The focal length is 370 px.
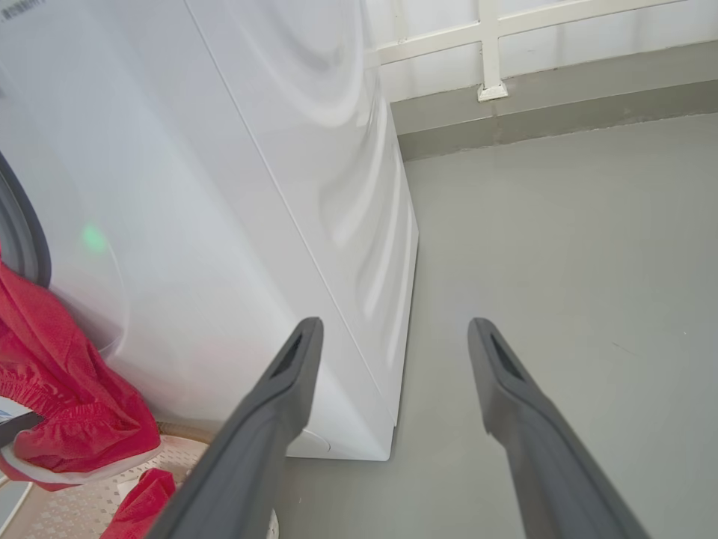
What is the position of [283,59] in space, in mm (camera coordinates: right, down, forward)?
(-53, -147, 259)

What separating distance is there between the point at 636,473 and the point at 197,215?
0.455m

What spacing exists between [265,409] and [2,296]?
1.119 feet

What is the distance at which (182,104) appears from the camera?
0.171 meters

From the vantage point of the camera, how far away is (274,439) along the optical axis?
0.235 ft

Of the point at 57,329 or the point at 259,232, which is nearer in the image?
the point at 259,232

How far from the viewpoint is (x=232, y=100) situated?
0.203 meters

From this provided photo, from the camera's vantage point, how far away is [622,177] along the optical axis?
0.684 m

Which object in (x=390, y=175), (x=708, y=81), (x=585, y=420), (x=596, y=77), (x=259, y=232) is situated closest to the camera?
(x=259, y=232)

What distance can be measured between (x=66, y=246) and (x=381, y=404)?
314 mm

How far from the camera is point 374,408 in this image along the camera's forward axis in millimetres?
379

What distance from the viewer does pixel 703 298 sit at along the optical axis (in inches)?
17.80

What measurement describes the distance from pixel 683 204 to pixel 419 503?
0.641 meters

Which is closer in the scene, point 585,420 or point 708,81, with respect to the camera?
point 585,420

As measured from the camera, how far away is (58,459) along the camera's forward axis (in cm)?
31.6

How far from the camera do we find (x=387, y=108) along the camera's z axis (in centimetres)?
55.0

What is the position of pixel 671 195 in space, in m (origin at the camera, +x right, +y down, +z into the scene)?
(0.557, -0.132, 0.607)

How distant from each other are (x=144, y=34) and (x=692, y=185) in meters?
0.829

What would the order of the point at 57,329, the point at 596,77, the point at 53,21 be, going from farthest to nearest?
the point at 596,77, the point at 57,329, the point at 53,21

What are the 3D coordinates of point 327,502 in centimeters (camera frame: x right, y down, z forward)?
(-3.5, 26.9, 42.2)

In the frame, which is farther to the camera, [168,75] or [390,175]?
[390,175]

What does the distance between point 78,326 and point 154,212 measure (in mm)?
207

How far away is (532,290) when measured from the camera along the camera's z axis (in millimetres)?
554
